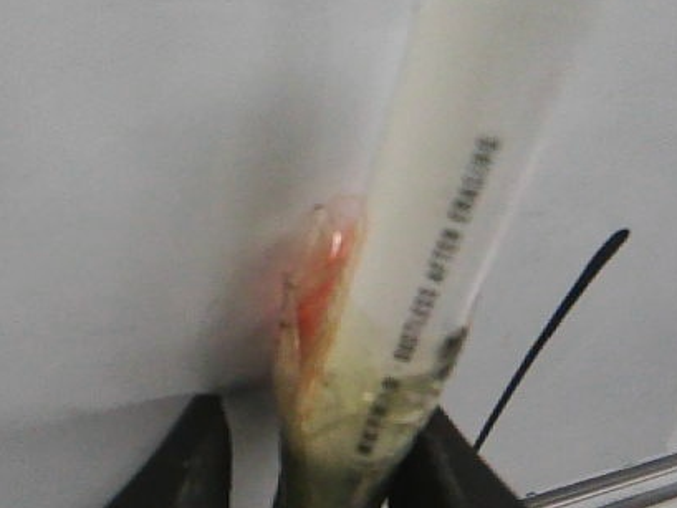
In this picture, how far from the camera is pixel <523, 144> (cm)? From where the picture was taken, pixel <523, 144> is about 7.4 centimetres away.
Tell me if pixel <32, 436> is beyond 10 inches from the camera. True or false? false
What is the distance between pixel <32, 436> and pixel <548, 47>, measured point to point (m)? Between pixel <32, 436> and pixel <548, 47>, the distance is 0.088 metres.
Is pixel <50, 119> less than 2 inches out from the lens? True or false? false
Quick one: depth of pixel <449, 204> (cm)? Pixel <449, 204> sits 7.6 centimetres from the camera.
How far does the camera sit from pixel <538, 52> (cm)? The camera is separated from pixel <538, 52> by 6.6 centimetres.
